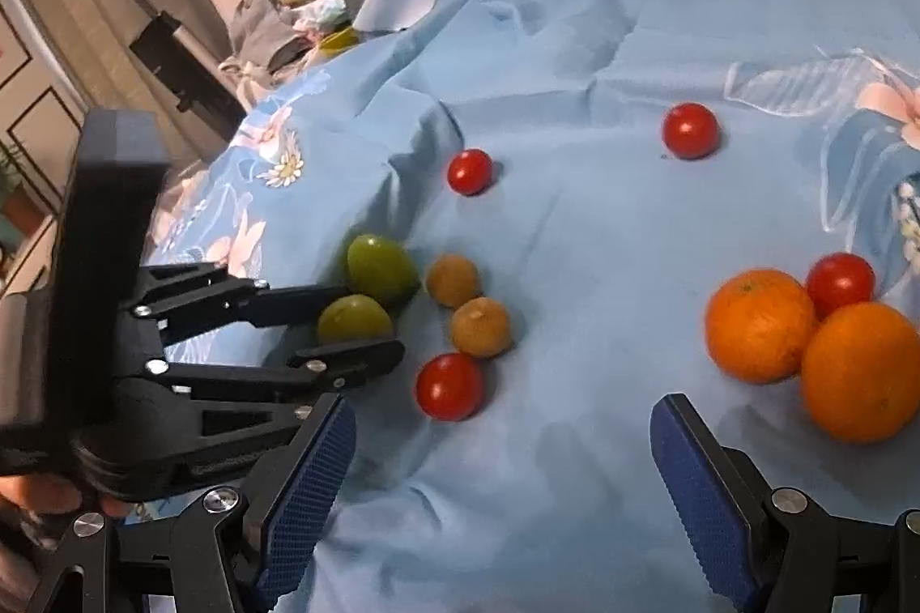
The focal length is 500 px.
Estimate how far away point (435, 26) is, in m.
0.494
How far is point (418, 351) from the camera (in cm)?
23.3
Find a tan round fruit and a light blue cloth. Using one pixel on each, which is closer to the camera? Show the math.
Tan round fruit: at (480, 325), depth ≈ 20.6 cm
Light blue cloth: at (503, 599), depth ≈ 11.6 cm
Comparison: 11.6 < 20.6
Closer: light blue cloth
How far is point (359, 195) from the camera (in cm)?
29.5
